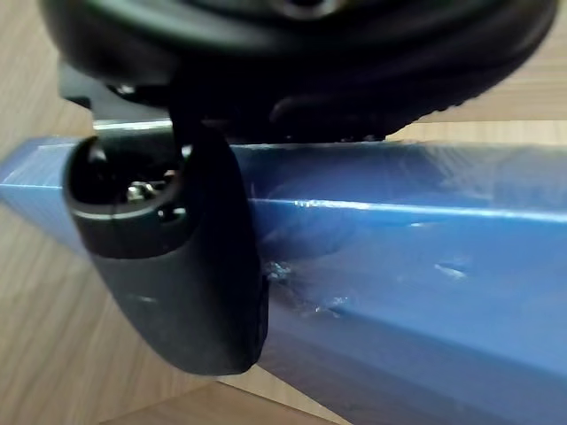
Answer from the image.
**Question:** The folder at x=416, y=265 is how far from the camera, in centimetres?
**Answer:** About 6.7 cm

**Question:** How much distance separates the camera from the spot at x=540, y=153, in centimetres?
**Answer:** About 6.2 cm

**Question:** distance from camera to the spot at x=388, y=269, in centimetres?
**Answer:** About 7.1 cm

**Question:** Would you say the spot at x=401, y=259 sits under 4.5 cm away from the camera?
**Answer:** No

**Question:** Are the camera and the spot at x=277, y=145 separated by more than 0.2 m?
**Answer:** No

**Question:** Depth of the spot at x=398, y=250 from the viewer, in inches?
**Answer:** About 2.6 in

